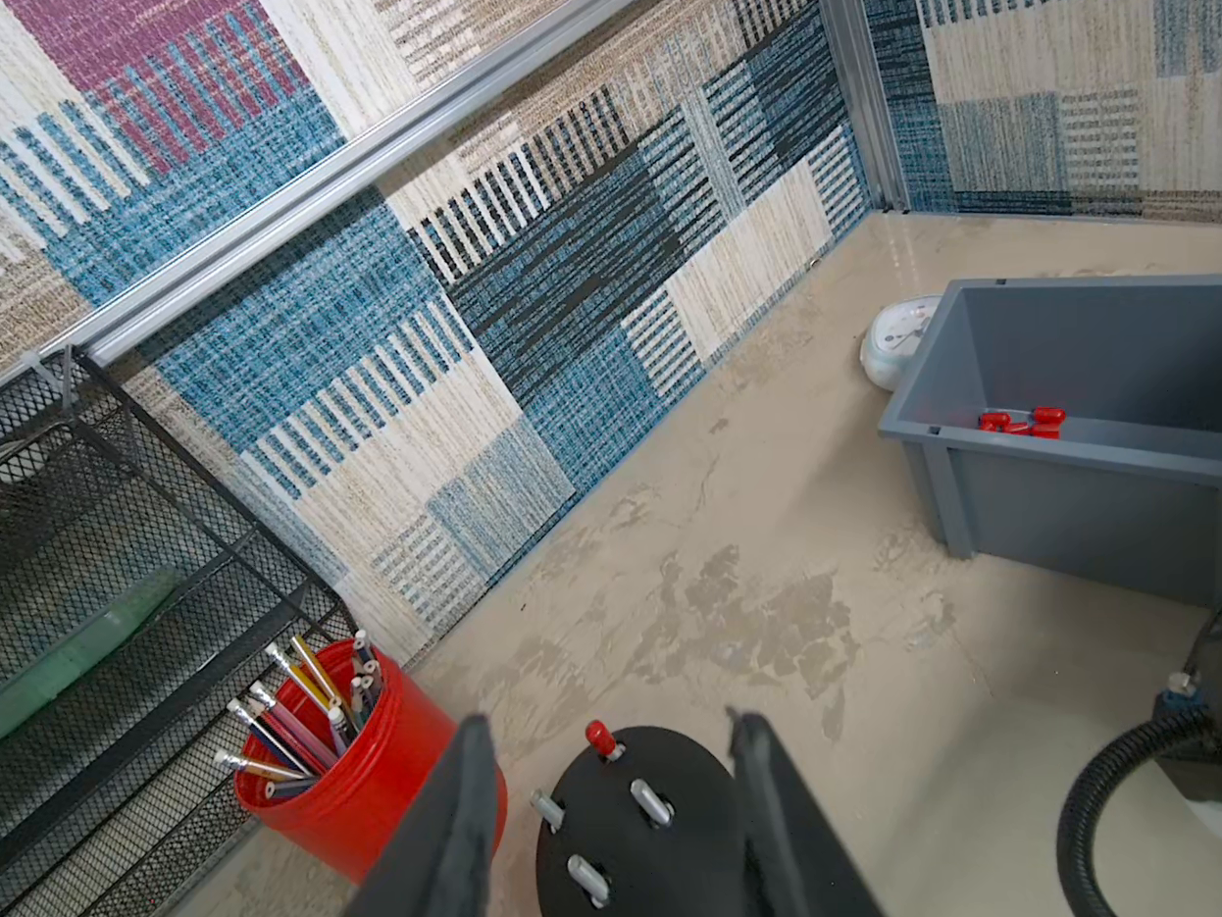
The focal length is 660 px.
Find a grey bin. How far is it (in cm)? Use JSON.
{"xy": [1189, 366], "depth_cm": 42.6}
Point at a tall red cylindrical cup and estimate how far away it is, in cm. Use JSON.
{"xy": [338, 820], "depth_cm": 38.1}
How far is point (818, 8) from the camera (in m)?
0.772
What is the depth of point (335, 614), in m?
0.594
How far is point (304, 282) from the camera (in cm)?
54.1
